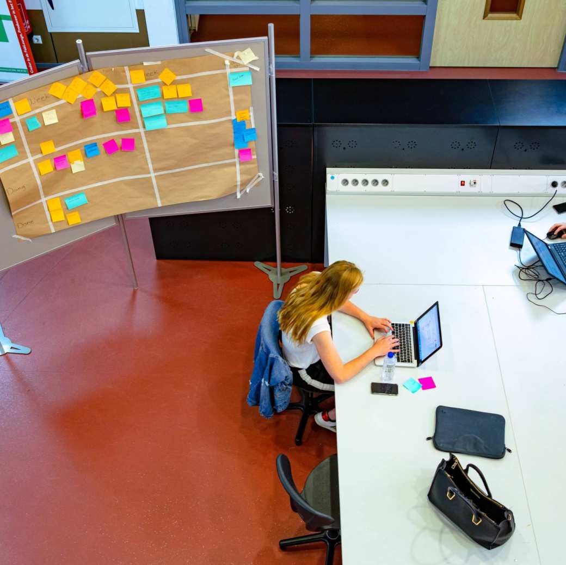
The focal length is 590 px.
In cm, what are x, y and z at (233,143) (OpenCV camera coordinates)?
(-27, -75, 318)

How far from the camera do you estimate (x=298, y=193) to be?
3.71m

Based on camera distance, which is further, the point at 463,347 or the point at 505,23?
the point at 505,23

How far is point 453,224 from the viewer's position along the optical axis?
10.5 feet

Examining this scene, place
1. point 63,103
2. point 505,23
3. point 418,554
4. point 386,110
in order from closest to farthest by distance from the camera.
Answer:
1. point 418,554
2. point 63,103
3. point 386,110
4. point 505,23

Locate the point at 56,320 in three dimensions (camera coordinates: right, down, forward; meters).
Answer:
(-1.39, 0.23, 3.63)

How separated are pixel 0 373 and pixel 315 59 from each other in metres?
3.60

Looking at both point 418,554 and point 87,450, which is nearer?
point 418,554

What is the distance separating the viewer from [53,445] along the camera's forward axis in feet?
9.70

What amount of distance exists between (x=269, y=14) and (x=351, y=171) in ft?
7.76

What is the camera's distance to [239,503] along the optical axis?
270cm

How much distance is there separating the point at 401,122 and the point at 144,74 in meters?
1.42

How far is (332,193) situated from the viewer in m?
3.43

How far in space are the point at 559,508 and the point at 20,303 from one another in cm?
321

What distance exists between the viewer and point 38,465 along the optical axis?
113 inches

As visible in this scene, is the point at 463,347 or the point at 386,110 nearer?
the point at 463,347

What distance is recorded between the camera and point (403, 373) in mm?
2414

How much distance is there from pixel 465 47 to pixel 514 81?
1751 mm

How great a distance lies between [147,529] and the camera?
261 cm

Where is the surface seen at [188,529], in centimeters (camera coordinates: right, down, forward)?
(-42, 110, 261)

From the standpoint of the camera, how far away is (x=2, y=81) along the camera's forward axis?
539 centimetres

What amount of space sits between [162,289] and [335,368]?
1.83m

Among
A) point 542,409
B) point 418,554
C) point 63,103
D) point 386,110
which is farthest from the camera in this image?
point 386,110
